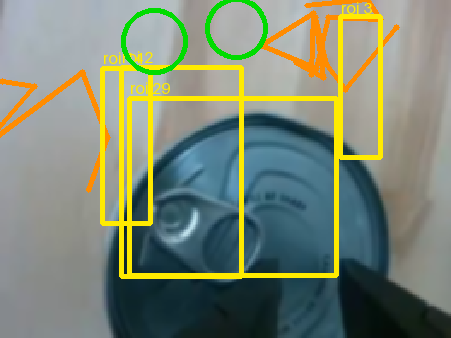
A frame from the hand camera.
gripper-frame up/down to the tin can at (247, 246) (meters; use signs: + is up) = 0.008
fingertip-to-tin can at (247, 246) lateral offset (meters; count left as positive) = 0.018
